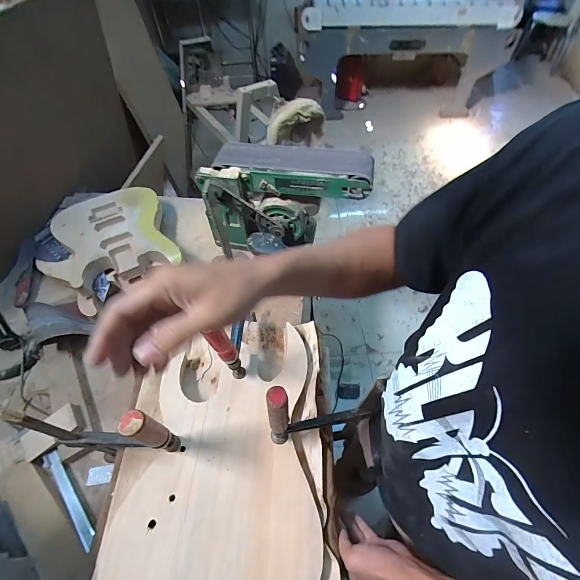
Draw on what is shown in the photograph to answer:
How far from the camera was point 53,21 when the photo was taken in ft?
3.482

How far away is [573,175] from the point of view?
0.180m

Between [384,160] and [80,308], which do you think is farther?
[384,160]

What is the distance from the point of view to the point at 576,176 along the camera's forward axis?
179 millimetres

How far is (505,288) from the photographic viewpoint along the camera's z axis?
8.52 inches

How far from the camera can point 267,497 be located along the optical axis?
47.5cm

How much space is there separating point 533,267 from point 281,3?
2.750 metres

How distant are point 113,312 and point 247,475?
0.373 meters

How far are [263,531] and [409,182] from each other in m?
2.461

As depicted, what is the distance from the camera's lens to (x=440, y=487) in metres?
0.321

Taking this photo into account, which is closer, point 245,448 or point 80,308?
point 245,448

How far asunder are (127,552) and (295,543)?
22.6 centimetres

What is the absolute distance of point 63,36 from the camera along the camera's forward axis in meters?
1.116

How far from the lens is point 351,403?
134.8cm

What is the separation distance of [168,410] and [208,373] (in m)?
0.097

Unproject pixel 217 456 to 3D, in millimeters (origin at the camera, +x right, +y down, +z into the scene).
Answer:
(-116, 264, 493)

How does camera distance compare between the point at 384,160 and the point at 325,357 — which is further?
the point at 384,160

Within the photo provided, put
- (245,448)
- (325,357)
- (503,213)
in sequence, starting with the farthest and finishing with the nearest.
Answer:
(325,357) > (245,448) > (503,213)

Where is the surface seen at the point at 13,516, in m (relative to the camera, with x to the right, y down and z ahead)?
(-0.495, 0.407, 0.566)

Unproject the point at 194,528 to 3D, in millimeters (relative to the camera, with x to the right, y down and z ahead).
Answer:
(-135, 337, 439)

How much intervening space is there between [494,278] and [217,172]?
69.1cm

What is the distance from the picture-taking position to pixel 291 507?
0.472 metres

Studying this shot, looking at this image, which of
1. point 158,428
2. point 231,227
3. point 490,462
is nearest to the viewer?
point 490,462
